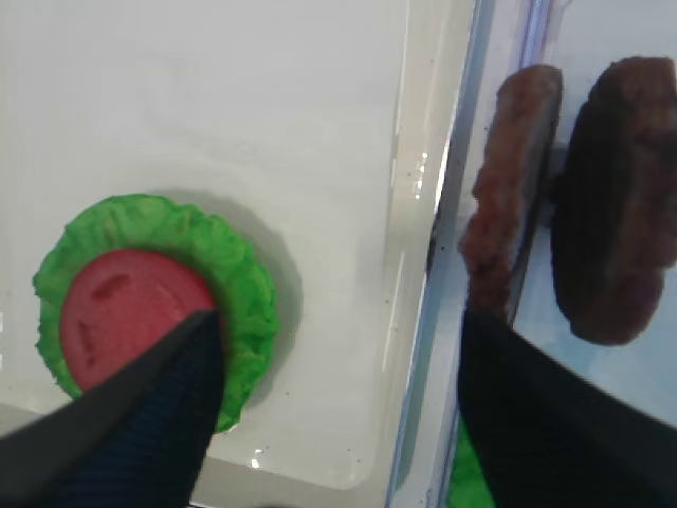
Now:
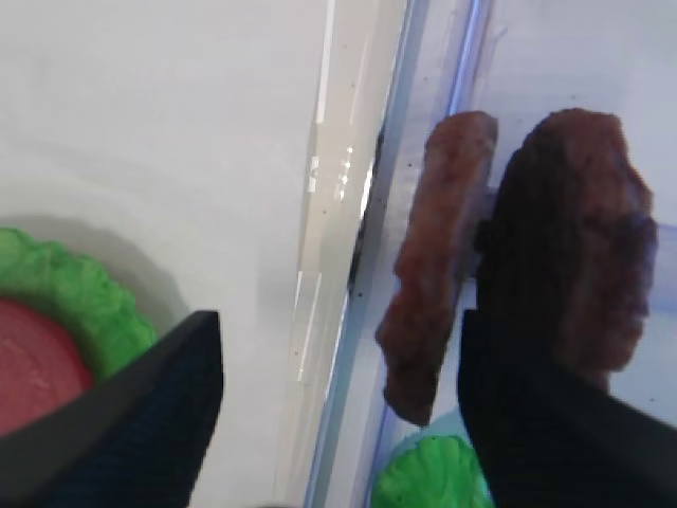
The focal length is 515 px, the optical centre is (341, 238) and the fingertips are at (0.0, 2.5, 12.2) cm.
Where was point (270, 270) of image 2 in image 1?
[363, 232]
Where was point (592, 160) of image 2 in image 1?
[644, 92]
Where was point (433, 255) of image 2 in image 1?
[504, 176]
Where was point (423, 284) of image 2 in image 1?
[497, 200]
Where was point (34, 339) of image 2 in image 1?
[178, 283]
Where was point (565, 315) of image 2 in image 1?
[620, 222]
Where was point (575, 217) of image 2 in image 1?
[629, 141]
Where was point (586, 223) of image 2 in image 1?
[636, 141]
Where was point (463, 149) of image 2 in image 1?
[530, 90]
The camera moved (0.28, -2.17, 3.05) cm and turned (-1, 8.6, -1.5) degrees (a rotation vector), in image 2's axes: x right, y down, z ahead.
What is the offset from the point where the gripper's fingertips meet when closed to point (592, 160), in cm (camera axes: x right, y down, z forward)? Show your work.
Same point in image 1: (644, 92)
Lens distortion: small
Corrected for the turn = (644, 92) rotated by (1, -8.6, 1.5) degrees = (552, 100)
Parallax in y = 100 − 160 = -60 px
Pixels from centre = 100 − 238 = -138 px
Depth = (focal length × move down − pixels from centre × move ahead) ÷ parallax = (515 × (-2.17) − (-138) × 3.05) ÷ (-60) = (-1117.55 − (-420.9)) ÷ (-60) = -696.65 ÷ (-60) = 11.6 cm
Right of the camera = (x − centre x) × depth ÷ focal length = (592 − 341) × 11.6 ÷ 515 = 5.7 cm
Down from the camera = (y − centre y) × depth ÷ focal length = (160 − 238) × 11.6 ÷ 515 = -1.8 cm
Offset = (right, down, depth) − fingertips = (5.7, -1.8, 11.6) − (0.0, 2.5, 12.2) = (5.7, -4.3, -0.6) cm
Between the fingers? no
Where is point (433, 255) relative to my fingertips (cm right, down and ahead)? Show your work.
Same point in image 1: (504, 176)
Lens distortion: small
Corrected for the turn = (504, 176) rotated by (1, -8.6, 1.5) degrees = (424, 172)
Parallax in y = 172 − 255 = -83 px
Pixels from centre = 172 − 238 = -66 px
Depth = (focal length × move down − pixels from centre × move ahead) ÷ parallax = (515 × (-2.17) − (-66) × 3.05) ÷ (-83) = (-1117.55 − (-201.3)) ÷ (-83) = -916.25 ÷ (-83) = 11.0 cm
Right of the camera = (x − centre x) × depth ÷ focal length = (433 − 341) × 11.0 ÷ 515 = 2.0 cm
Down from the camera = (y − centre y) × depth ÷ focal length = (255 − 238) × 11.0 ÷ 515 = 0.4 cm
Offset = (right, down, depth) − fingertips = (2.0, 0.4, 11.0) − (0.0, 2.5, 12.2) = (2.0, -2.1, -1.2) cm
Between the fingers? no
